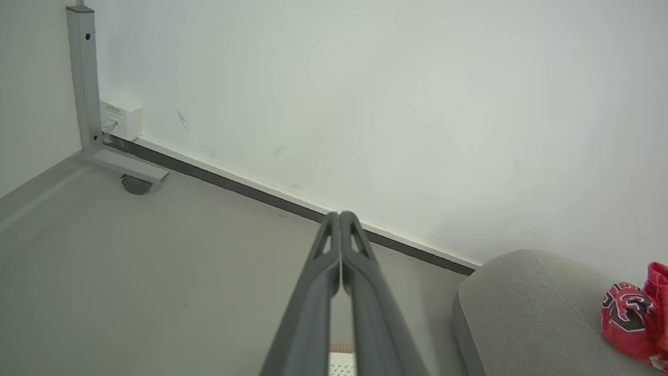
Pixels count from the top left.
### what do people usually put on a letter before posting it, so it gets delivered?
a stamp and an address

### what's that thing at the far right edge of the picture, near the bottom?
it's a shiny red item, maybe a package, with black and white markings on it.

### depth of the spot @ (527,308)
Measure in mm. Digits only.
504

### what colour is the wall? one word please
white

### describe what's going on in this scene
a gripper with two narrow fingers is pointing out over a plain grey surface that runs up to a pale wall. there's a metal bracket and a small white box over on the left, and a rounded grey padded thing with a red item on it at the lower right. part of a small light-coloured object with holes shows at the bottom, behind the gripper.

